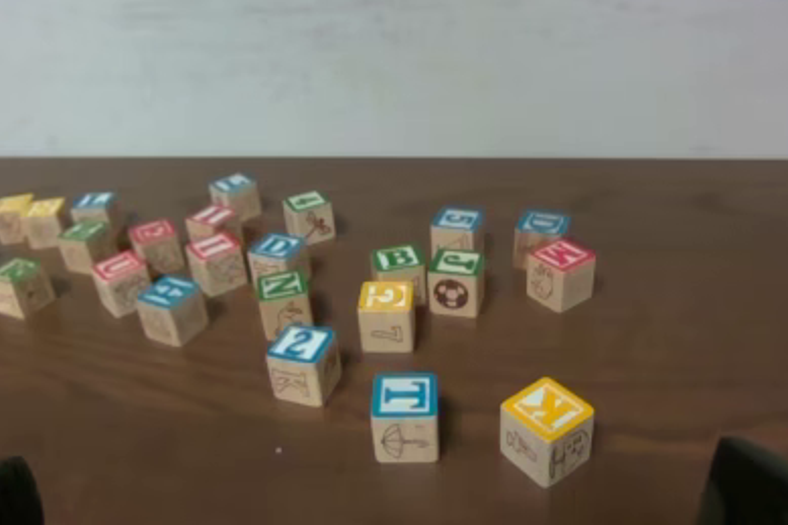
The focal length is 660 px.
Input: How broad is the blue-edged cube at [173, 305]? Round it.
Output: For the blue-edged cube at [173, 305], the width is 4 cm.
